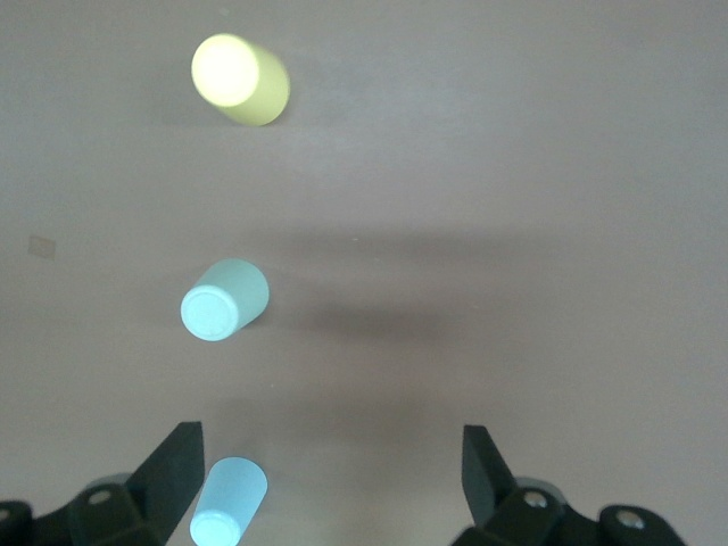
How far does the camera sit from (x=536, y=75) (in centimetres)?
43.5

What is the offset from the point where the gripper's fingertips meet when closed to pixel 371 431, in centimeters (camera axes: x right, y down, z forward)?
(1.6, 13.2, 37.3)

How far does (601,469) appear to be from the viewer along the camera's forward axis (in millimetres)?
540

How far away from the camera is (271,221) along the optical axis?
18.86 inches

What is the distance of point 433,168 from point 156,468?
1.310ft

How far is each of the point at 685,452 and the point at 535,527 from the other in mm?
582

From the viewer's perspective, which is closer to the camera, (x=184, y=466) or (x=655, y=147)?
(x=184, y=466)

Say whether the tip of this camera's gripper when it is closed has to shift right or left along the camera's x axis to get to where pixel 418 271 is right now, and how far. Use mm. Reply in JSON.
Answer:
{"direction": "right", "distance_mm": 67}

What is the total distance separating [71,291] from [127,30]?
0.960ft

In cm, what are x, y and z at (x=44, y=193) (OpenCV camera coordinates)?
(-35.4, -8.9, 47.9)

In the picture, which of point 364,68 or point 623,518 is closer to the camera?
point 623,518

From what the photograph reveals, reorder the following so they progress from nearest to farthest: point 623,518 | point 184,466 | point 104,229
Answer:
point 623,518, point 184,466, point 104,229

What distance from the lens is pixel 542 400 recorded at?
1.706 ft

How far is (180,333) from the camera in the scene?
20.24 inches

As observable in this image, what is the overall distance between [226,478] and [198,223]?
30.4cm

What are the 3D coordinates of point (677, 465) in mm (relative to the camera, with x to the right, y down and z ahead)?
(381, 235, 535)

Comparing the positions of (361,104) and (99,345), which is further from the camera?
(99,345)

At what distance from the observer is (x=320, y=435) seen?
1.773 feet

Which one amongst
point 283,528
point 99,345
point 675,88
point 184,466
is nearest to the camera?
point 184,466

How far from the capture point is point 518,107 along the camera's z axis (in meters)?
0.443

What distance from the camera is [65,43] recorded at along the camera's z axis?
44.1 cm

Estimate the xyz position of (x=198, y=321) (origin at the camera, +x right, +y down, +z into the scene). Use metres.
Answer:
(-0.162, 0.045, 0.422)

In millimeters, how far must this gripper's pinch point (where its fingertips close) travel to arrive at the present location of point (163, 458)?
63

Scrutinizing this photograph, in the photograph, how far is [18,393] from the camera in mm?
540

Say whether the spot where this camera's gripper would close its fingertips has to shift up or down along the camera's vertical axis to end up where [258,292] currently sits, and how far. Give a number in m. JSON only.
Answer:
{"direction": "up", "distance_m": 0.040}

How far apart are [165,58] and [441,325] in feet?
1.329

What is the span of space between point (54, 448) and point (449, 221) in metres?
0.571
